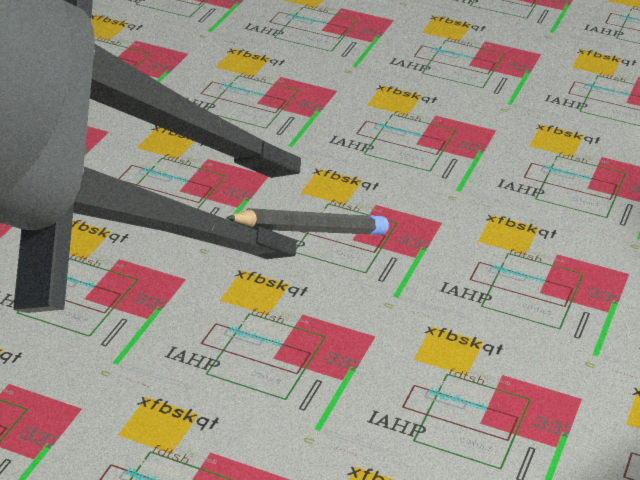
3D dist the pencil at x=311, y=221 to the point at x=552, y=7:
2.17 metres
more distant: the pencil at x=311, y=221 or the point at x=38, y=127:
the pencil at x=311, y=221
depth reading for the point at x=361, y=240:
1.95 metres
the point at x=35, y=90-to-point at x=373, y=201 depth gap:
1.70 metres
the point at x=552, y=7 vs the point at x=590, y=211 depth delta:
0.52 metres
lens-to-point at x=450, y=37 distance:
2.45 metres
